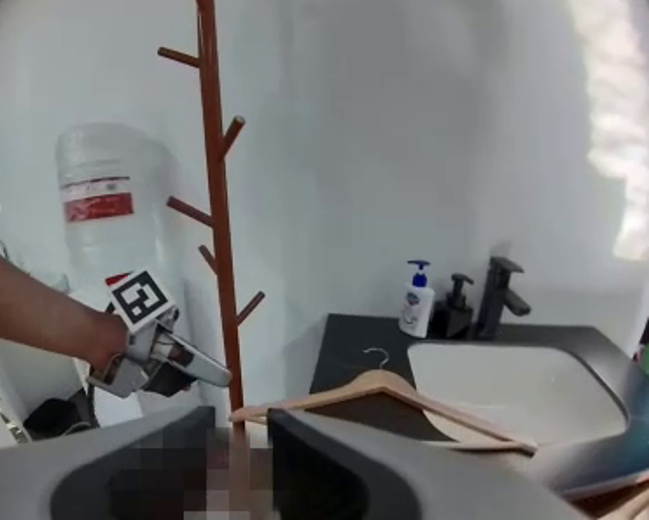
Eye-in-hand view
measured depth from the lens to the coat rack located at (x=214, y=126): 38.6 centimeters
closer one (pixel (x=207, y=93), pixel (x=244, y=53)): pixel (x=207, y=93)
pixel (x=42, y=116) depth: 62.4 centimeters
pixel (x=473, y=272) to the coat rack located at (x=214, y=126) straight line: 65.7 centimeters
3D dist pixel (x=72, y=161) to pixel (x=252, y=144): 46.4 centimeters
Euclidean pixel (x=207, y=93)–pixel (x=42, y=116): 103.1 centimeters
